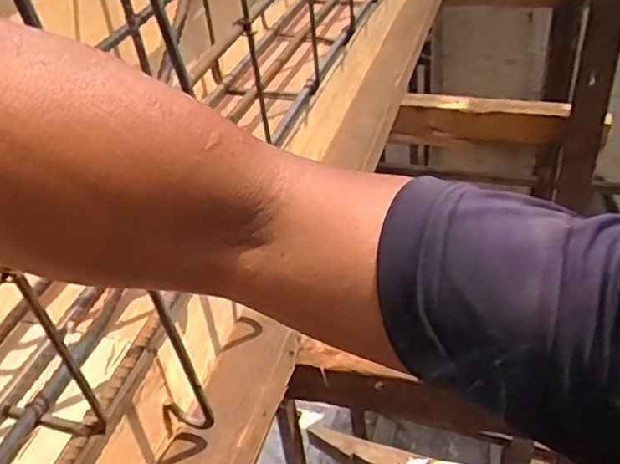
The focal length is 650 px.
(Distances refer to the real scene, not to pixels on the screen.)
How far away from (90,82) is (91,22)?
0.469 metres

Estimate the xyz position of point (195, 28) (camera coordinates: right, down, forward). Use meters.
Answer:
(-0.152, -0.271, 0.862)

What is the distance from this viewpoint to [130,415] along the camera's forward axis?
1.738 feet

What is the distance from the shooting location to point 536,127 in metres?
1.157

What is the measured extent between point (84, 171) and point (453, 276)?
0.437ft

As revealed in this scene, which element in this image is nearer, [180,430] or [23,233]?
[23,233]

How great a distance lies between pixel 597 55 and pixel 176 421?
31.92 inches

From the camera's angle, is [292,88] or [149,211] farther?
[292,88]

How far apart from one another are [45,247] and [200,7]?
683 millimetres

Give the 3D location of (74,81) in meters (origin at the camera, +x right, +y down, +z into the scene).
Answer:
(-0.076, -0.049, 0.210)

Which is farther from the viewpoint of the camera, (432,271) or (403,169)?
(403,169)

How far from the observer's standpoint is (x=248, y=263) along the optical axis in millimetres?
264

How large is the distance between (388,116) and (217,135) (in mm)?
858

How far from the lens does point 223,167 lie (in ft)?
0.800

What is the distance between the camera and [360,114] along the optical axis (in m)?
1.043

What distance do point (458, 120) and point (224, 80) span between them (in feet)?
1.613

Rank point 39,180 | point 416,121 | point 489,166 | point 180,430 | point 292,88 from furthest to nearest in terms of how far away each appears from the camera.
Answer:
point 489,166 > point 416,121 > point 292,88 > point 180,430 > point 39,180

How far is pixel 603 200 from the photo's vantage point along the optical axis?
2563 millimetres

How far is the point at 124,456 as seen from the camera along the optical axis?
0.531 m

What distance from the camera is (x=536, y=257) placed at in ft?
0.780

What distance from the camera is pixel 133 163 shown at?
22.0cm

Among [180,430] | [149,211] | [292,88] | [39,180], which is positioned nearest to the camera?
[39,180]

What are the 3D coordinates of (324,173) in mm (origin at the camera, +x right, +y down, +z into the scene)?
(6, -25, 275)
